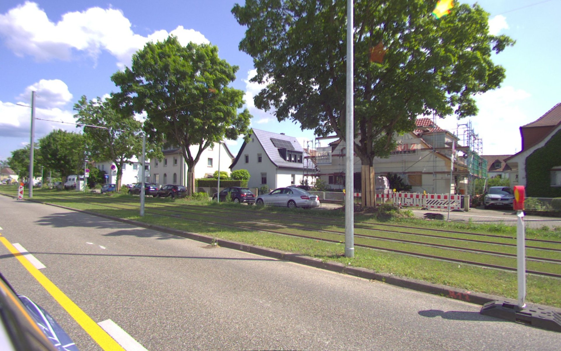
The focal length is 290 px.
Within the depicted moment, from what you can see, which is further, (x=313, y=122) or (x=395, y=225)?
(x=313, y=122)

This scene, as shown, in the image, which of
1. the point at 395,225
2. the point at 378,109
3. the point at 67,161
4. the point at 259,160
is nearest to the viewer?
the point at 395,225

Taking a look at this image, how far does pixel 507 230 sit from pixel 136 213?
1566 cm

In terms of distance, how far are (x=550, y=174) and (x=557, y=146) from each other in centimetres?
195

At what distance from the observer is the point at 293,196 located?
1850 cm

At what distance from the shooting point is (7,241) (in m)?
7.28

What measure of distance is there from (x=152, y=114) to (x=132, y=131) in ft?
51.3

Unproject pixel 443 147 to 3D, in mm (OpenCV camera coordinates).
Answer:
(15078, -2374, 26221)

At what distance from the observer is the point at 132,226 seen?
1068cm

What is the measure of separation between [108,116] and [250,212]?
84.8ft

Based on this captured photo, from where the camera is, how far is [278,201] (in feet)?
62.7

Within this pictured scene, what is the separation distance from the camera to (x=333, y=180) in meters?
32.2

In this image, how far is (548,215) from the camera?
53.5ft

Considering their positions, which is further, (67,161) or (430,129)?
(67,161)

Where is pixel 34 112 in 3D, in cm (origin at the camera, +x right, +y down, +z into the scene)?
(-2344, -589, 2828)

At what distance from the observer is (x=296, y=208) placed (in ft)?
53.9

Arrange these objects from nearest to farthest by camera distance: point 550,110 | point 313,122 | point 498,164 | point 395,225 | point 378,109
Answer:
1. point 395,225
2. point 378,109
3. point 313,122
4. point 550,110
5. point 498,164

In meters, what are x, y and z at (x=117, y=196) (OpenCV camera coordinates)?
(-17.64, 2.41, 32.37)

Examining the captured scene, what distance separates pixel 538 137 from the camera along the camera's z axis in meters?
22.4

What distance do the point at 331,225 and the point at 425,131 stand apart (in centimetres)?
2121

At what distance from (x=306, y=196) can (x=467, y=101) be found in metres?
10.6

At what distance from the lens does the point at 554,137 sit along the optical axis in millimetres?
20579

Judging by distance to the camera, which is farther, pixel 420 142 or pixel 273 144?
pixel 273 144
